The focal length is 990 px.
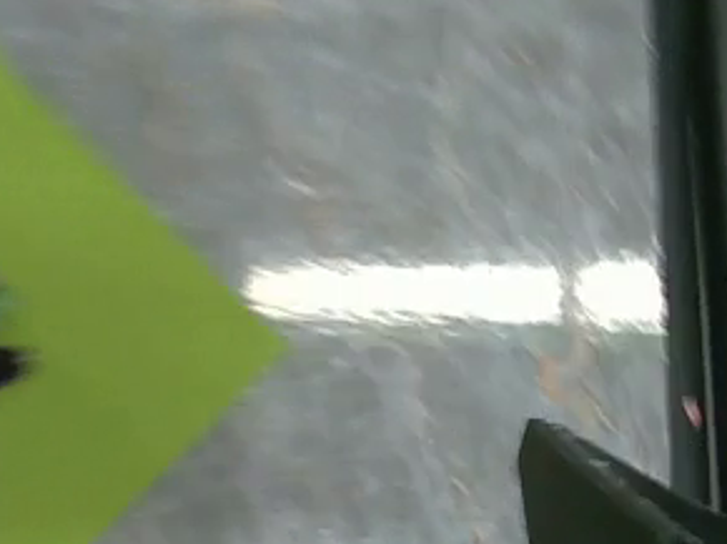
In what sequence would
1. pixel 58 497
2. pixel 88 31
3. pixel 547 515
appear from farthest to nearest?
1. pixel 88 31
2. pixel 58 497
3. pixel 547 515

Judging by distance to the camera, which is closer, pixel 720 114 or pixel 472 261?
pixel 472 261

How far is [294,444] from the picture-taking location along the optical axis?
12.04 inches

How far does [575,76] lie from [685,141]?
0.044 m

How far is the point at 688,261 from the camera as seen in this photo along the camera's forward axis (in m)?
0.341

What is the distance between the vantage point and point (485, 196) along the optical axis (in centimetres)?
33.4

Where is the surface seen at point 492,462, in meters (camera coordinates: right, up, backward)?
(0.040, -0.061, -0.315)

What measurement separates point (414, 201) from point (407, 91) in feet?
0.126

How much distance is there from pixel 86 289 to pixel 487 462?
138mm

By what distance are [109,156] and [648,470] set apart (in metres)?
0.201

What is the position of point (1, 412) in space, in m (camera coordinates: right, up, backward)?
(-0.112, -0.043, -0.292)

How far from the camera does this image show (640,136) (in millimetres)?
348

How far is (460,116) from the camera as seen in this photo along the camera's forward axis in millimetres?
339

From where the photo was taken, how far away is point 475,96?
1.119 ft

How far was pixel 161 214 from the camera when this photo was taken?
0.314m

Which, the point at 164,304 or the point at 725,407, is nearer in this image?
the point at 164,304

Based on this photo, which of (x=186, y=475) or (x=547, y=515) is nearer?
(x=547, y=515)

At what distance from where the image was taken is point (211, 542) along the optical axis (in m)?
0.295

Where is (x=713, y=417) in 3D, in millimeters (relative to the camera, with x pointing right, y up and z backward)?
(113, -48, -331)

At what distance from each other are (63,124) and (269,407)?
0.114m

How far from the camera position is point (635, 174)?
1.130 feet

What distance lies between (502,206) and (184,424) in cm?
12.7

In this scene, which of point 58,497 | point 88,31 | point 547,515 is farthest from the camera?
point 88,31
